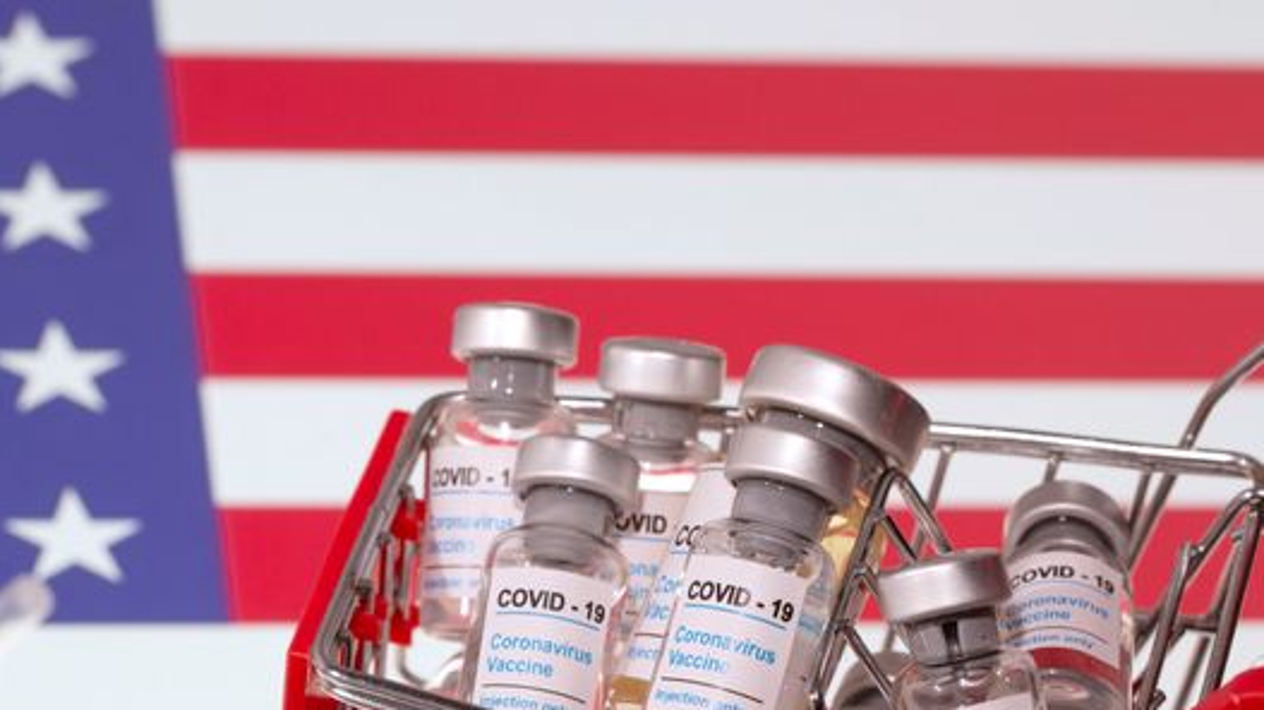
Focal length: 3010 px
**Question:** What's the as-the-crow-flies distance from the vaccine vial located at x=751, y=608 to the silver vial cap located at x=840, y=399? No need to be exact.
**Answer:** 0.02 meters.

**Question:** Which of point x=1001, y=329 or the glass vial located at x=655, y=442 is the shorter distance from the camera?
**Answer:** The glass vial located at x=655, y=442.

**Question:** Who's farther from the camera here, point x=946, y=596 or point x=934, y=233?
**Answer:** Point x=934, y=233.

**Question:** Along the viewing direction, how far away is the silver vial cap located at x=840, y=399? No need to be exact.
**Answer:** 0.26 meters.

